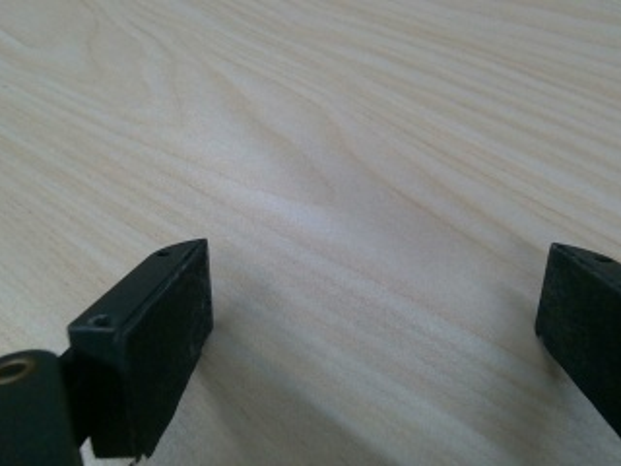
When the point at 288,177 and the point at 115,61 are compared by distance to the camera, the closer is the point at 288,177.
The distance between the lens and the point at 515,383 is 95 millimetres.
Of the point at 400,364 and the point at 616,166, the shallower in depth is the point at 400,364.
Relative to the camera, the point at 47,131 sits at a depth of 138 millimetres.
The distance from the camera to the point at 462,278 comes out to 108 millimetres.
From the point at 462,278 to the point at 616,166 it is 63 millimetres.
